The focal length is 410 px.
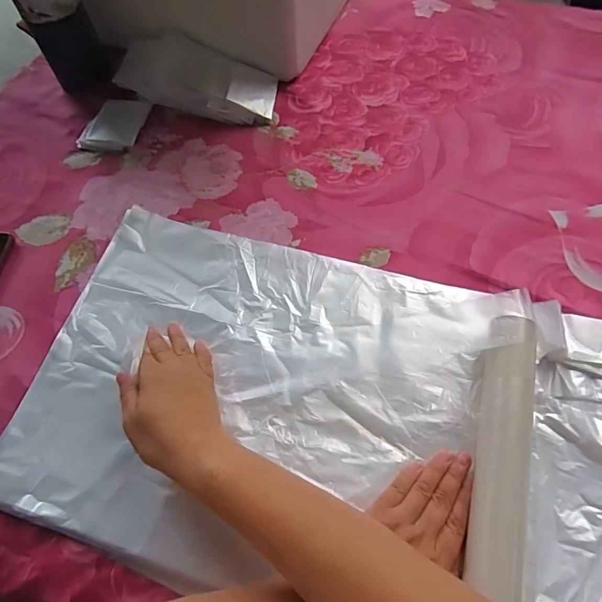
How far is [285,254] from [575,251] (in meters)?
0.32

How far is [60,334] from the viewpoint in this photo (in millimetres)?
410

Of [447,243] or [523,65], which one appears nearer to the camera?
[447,243]

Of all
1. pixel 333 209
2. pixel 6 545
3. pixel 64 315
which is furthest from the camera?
pixel 333 209

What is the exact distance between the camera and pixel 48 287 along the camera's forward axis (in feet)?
1.46

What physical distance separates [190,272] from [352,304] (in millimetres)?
175

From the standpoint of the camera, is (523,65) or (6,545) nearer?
(6,545)

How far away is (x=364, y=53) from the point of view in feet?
2.02

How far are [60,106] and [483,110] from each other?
0.59 m

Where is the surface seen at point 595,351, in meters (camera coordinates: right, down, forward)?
(0.274, 0.047, 0.383)

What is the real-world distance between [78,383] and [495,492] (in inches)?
14.48

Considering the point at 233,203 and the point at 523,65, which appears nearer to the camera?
the point at 233,203

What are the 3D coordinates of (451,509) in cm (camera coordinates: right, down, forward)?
(11.7, 16.2, 32.0)

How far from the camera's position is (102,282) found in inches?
17.01

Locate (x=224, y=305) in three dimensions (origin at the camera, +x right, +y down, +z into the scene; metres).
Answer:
(-0.078, 0.005, 0.420)

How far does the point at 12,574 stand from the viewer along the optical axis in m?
0.33

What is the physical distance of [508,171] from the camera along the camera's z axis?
19.54 inches

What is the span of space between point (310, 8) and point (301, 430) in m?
0.54

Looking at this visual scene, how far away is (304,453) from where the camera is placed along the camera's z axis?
0.35 m

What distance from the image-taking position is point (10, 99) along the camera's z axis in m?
0.59

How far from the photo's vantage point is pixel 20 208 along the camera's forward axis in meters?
0.50

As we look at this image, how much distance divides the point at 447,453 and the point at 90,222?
455 millimetres

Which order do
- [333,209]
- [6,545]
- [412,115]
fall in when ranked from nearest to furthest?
[6,545], [333,209], [412,115]
